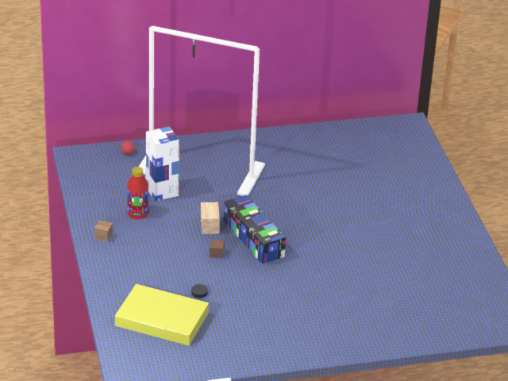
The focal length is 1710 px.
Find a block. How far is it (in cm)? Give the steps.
Pixel: (209, 217)
Edge pixels: (210, 202), (210, 233)
Apparent size = 233 - 202 = 31 px
Real size: about 8.6 cm
Distance from the camera = focal length * real size / apparent size = 1710 * 8.6 / 31 = 474.4 cm
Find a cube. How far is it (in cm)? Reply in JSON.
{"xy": [217, 248], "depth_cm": 450.3}
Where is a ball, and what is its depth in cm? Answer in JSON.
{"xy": [128, 148], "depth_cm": 486.3}
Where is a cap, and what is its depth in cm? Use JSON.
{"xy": [199, 290], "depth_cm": 439.2}
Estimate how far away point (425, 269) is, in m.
4.52
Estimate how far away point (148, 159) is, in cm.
469.1
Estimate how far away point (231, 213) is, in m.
4.60
